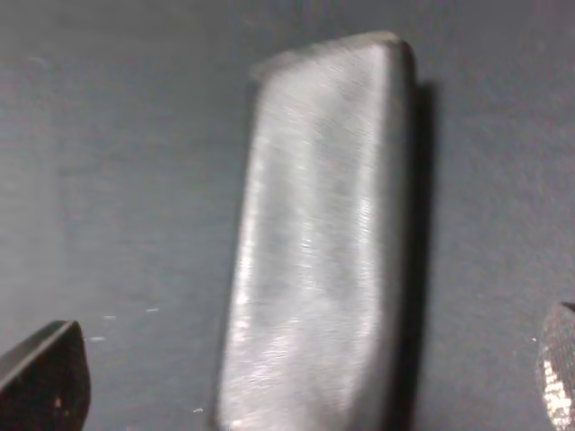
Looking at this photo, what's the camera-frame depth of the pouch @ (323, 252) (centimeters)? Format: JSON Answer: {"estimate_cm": 21.5}
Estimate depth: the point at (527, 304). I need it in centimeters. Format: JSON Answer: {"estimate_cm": 23.1}
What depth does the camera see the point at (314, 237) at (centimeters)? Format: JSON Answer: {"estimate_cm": 21.8}
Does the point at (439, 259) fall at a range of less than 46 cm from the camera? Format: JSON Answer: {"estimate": true}
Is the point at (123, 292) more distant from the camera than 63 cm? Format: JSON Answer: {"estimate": false}
